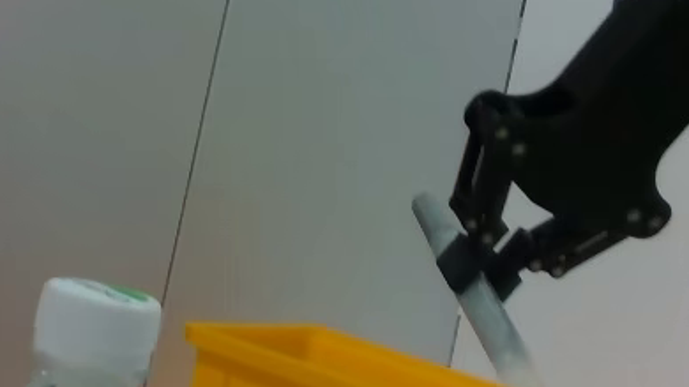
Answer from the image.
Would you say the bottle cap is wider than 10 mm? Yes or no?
Yes.
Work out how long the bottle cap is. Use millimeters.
30
